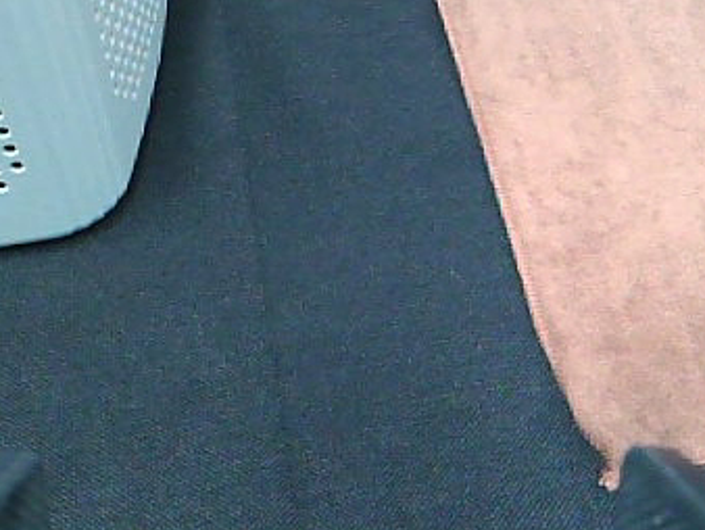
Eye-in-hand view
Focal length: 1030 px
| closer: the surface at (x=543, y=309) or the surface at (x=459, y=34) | surface at (x=543, y=309) |
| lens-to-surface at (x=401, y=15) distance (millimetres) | 575 |
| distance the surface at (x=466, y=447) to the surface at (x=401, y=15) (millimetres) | 274 |
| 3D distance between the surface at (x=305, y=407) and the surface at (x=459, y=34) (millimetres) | 249 |
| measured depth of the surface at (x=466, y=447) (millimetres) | 400 |
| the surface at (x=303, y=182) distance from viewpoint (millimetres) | 495 |
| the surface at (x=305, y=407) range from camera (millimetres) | 414 |
